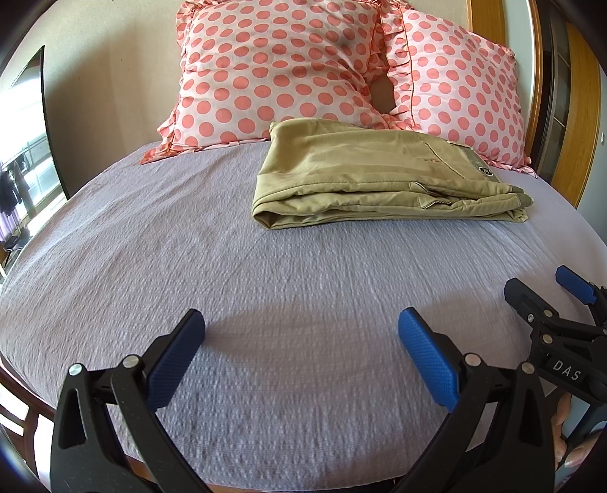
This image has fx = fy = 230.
**Question:** The lilac bed sheet at 227,287 and the surface at 261,427: distance?
**Answer:** About 83 millimetres apart.

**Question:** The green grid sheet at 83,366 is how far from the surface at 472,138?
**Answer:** I'd need a view that shows the green grid sheet, and this one doesn't.

